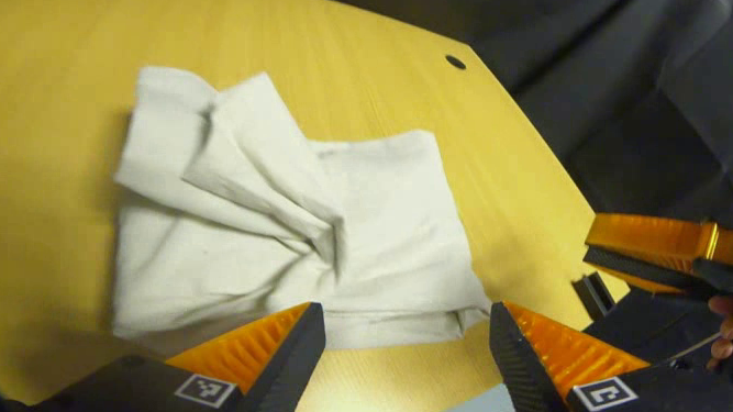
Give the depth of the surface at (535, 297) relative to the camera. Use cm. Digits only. 41.6
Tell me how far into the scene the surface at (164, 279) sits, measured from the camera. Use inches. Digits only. 8.0
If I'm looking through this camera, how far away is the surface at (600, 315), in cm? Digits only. 41.4
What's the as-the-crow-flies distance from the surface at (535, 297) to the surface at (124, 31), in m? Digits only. 0.672
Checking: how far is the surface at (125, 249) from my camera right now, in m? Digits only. 0.201
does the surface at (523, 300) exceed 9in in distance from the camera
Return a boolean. True
